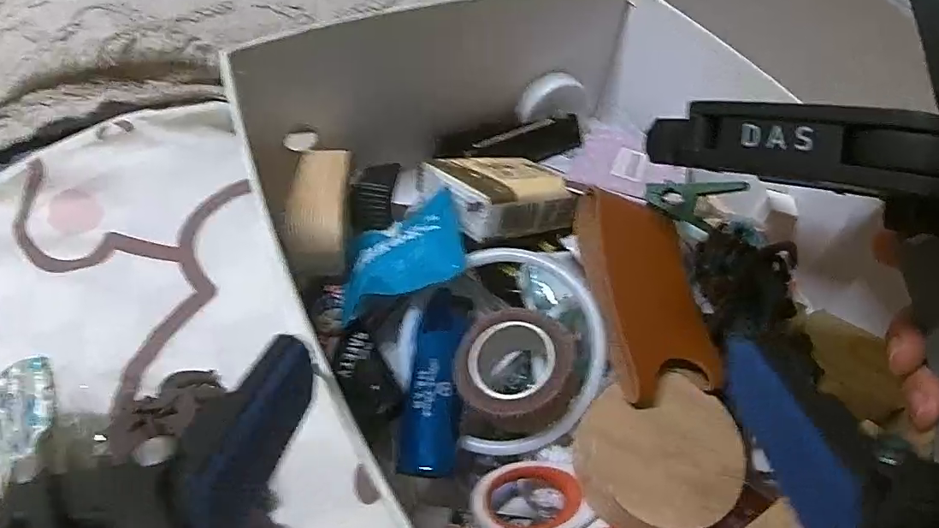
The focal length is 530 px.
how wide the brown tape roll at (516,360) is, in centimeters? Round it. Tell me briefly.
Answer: It's about 4 cm across.
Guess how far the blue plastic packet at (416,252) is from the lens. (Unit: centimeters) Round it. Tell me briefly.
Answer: The camera is 21 cm from the blue plastic packet at (416,252).
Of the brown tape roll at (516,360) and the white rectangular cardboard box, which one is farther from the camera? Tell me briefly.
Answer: The farther one is the white rectangular cardboard box.
